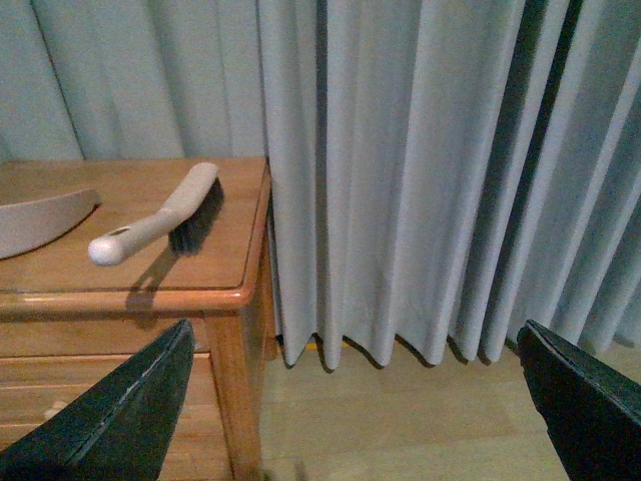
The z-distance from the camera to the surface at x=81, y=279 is 0.409m.
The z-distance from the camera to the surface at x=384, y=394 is 0.963m.
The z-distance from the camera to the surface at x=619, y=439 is 0.070m.
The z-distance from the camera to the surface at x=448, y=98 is 0.711m.
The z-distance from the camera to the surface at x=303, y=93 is 0.699m.
